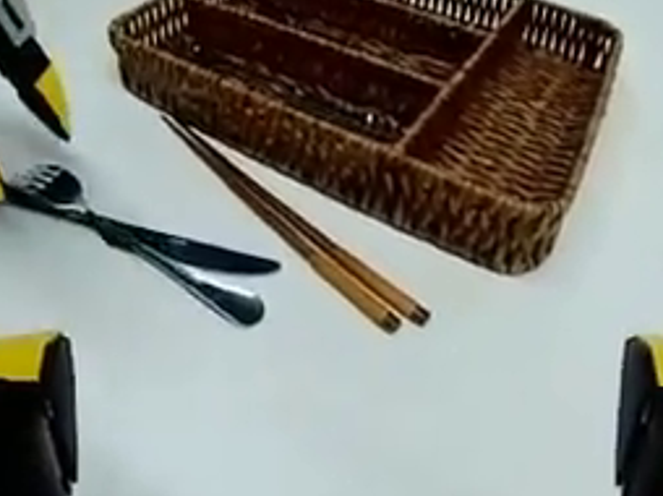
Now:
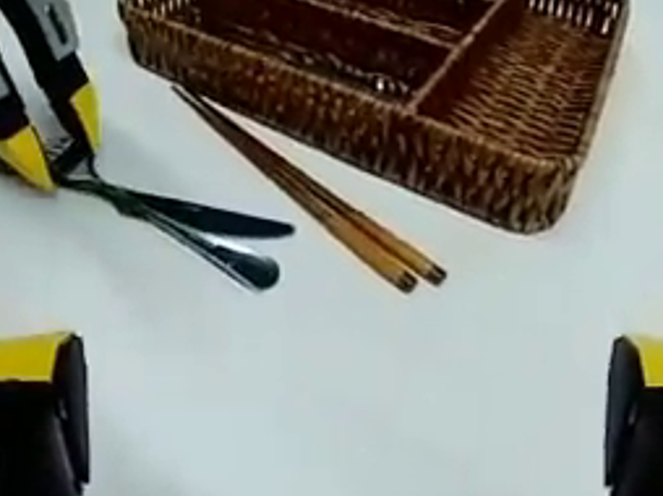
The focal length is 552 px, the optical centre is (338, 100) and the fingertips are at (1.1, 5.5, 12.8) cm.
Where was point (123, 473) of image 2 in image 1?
[113, 494]
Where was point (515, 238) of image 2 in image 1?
[501, 280]
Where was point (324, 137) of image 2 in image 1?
[313, 173]
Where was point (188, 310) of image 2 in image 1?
[173, 342]
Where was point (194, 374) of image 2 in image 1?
[179, 404]
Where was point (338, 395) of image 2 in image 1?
[320, 430]
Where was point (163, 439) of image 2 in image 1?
[152, 459]
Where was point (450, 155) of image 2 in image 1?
[437, 195]
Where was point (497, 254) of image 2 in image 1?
[482, 295]
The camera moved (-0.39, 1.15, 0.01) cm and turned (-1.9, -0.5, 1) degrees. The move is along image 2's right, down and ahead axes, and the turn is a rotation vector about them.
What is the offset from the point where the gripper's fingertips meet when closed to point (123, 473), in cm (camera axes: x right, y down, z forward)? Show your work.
Match in image 1: (113, 494)
Lens distortion: too large to triangulate
Estimated depth ≈ 18.4 cm
Right of the camera ≈ -9.3 cm
Down from the camera ≈ 16.1 cm
Offset = (right, down, depth) − fingertips = (-9.3, 16.1, 18.4) − (1.1, 5.5, 12.8) = (-10.4, 10.6, 5.6) cm
Is that point where the fingertips would close? no
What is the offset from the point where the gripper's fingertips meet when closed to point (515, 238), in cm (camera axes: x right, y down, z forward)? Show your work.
Match in image 1: (501, 280)
Lens distortion: too large to triangulate
Estimated depth ≈ 29.2 cm
Right of the camera ≈ 9.9 cm
Down from the camera ≈ 7.8 cm
Offset = (right, down, depth) − fingertips = (9.9, 7.8, 29.2) − (1.1, 5.5, 12.8) = (8.8, 2.3, 16.4) cm
Is that point where the fingertips would close? no
